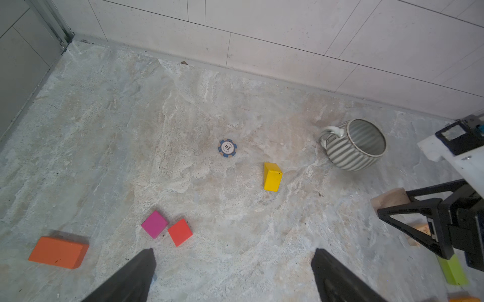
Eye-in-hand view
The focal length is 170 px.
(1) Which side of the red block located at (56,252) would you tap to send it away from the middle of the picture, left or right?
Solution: right
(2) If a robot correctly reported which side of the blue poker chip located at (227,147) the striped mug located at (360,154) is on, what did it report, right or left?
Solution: right
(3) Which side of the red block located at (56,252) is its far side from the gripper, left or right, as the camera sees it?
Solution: left
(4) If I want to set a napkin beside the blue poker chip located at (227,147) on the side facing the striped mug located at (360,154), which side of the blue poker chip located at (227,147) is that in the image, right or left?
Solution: right
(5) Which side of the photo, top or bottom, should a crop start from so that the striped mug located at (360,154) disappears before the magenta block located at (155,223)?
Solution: top
